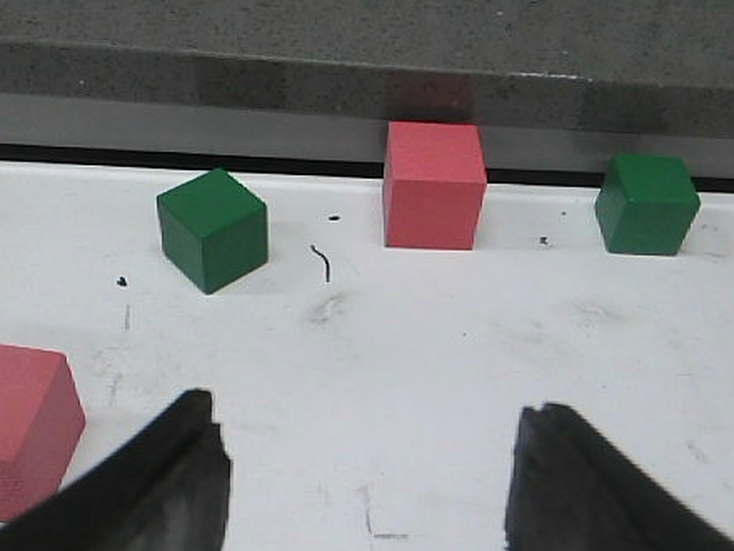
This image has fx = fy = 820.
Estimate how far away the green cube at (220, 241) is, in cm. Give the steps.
Physical size ≈ 6.5 cm
Endpoints: (191, 181), (238, 276)
Size in the image = √((238 - 191)² + (276 - 181)²) = 106 px
Distance from the camera = focal length · physical size / size in the image = 820 · 6.5 / 106 = 50.3 cm
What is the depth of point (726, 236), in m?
0.585
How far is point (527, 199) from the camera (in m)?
0.594
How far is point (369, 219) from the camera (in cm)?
56.4
